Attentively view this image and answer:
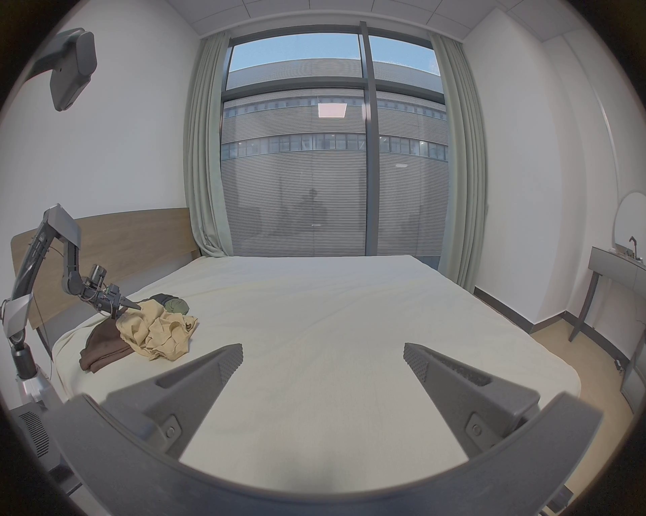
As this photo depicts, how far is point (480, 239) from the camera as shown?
1267 mm

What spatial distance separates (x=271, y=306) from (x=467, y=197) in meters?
1.76

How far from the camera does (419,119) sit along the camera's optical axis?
1.21 metres

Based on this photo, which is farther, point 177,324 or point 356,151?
point 356,151

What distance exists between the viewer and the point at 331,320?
61.1 cm

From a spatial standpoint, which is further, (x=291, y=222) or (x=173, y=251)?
(x=291, y=222)

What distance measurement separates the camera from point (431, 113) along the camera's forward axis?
1.18 metres

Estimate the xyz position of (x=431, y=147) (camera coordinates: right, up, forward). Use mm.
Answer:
(1015, 1027, 1267)

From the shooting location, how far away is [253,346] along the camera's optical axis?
0.48 metres

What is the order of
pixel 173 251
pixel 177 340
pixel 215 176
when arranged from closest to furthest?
pixel 177 340 → pixel 173 251 → pixel 215 176

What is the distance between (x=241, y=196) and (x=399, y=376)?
170.9 cm

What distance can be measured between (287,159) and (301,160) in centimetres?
12.8

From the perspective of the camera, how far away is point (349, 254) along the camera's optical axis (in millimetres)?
1654

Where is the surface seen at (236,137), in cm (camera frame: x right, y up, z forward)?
(-79.6, 114.2, 133.3)

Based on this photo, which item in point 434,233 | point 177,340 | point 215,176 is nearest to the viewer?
point 177,340

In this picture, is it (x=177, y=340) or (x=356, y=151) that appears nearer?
(x=177, y=340)

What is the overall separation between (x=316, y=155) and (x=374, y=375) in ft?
5.25

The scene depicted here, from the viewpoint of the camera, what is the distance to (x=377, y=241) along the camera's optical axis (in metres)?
1.47

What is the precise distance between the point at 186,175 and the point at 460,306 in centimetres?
210.5

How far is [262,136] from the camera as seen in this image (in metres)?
1.35

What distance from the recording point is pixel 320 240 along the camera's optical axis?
5.308ft

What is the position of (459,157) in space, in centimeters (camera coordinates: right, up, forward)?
(118.8, 88.2, 112.2)

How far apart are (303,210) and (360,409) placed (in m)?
1.48
